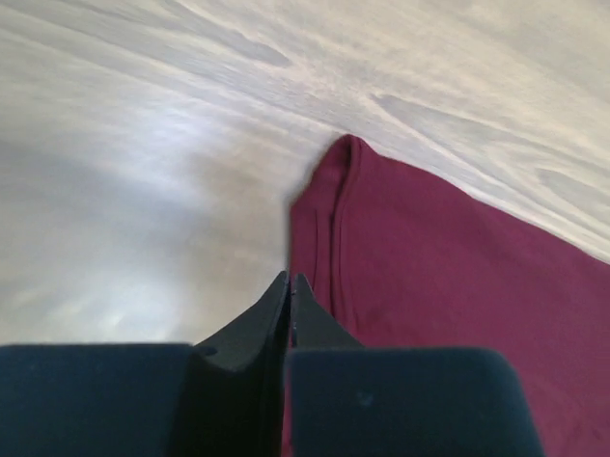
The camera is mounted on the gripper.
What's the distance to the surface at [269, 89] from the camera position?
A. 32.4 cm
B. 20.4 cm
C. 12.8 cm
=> B.
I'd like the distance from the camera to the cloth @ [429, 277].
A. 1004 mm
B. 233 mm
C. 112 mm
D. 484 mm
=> B.
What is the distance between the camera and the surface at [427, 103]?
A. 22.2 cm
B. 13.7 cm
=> A.
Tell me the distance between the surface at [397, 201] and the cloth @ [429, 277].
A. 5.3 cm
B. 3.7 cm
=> A.
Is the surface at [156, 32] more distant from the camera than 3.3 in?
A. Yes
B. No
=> A.
